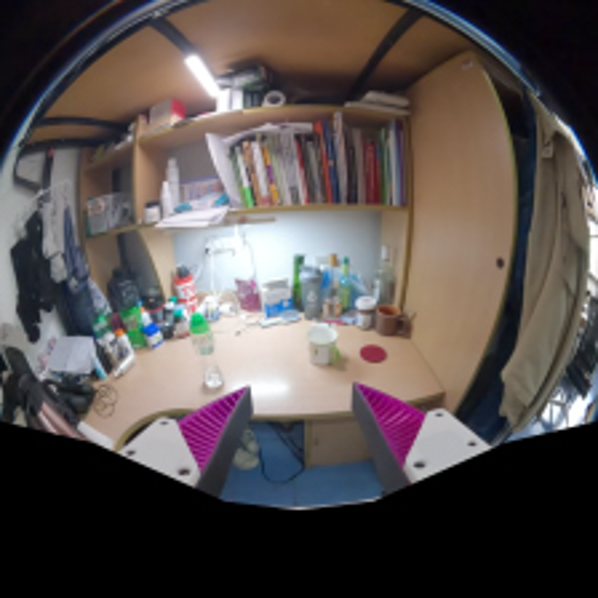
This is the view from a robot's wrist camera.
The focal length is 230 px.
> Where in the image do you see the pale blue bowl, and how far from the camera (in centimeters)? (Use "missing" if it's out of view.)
missing
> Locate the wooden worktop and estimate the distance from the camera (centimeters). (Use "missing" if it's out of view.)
(268, 375), 67.9 cm
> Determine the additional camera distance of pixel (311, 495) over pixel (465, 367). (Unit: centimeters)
About 38.8 cm.
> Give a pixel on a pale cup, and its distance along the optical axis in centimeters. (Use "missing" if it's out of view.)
(324, 345), 66.9 cm
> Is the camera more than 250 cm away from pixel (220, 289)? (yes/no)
No.
